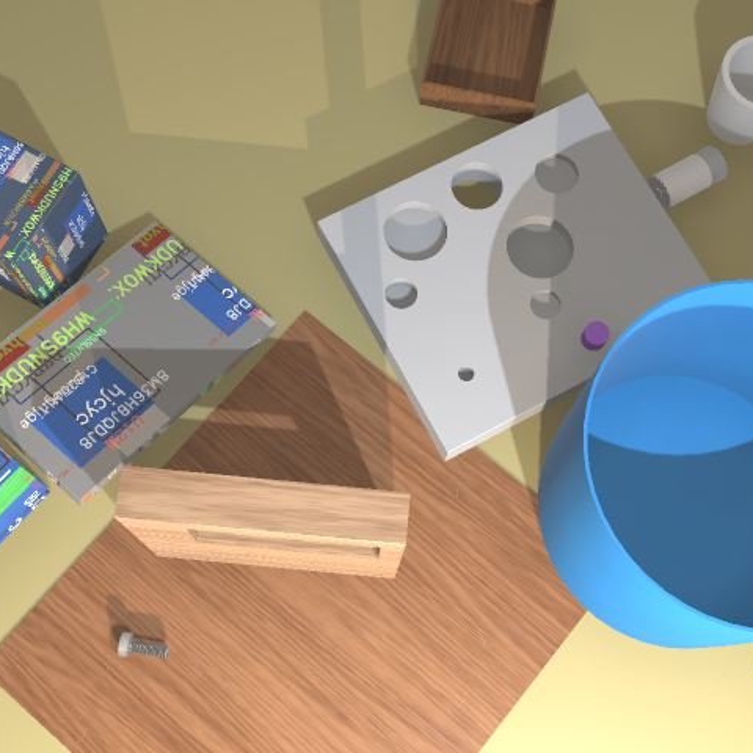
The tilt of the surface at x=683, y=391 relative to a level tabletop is 0 deg.
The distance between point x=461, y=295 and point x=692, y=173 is 7.5 inches.
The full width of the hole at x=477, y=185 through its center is 1.4 inches.
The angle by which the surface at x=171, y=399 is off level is 14 deg.
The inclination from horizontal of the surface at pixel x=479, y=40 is 0 deg.
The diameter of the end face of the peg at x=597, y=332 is 0.7 inches.
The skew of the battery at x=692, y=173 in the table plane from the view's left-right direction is 30 deg.
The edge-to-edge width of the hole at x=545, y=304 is 0.8 inches.
